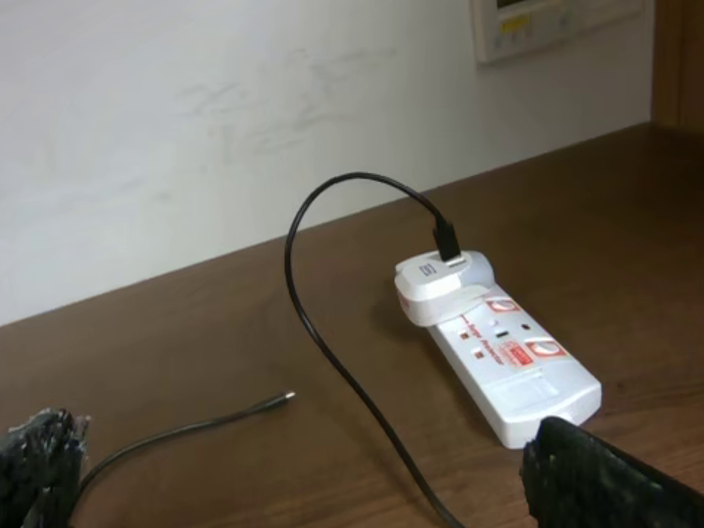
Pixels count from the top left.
i need the depth for point (178, 478)
Measure in meters. Return JSON.
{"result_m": 0.313}
Compute the norm of the vector from point (129, 147) to point (170, 56). Measure in meters. Return JSON.
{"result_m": 0.114}
Point (605, 266): less than 1 m from camera? Return JSON.
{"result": true}
From the camera's point of view, is point (399, 443) more than 0.55 m away? Return JSON.
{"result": false}
Checking: how far is point (113, 363) from my camera right now (meters)? Return JSON.
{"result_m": 0.454}
What is the direct line distance between point (113, 363) and point (605, 266) (meters)? Return JSON.
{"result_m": 0.463}
